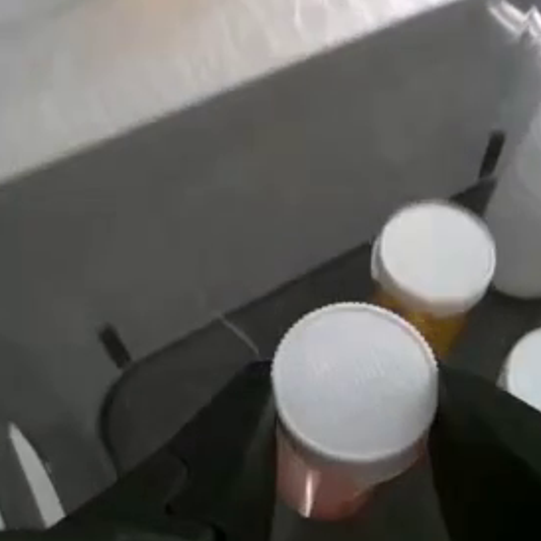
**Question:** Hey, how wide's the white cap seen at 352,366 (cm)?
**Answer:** 2.5

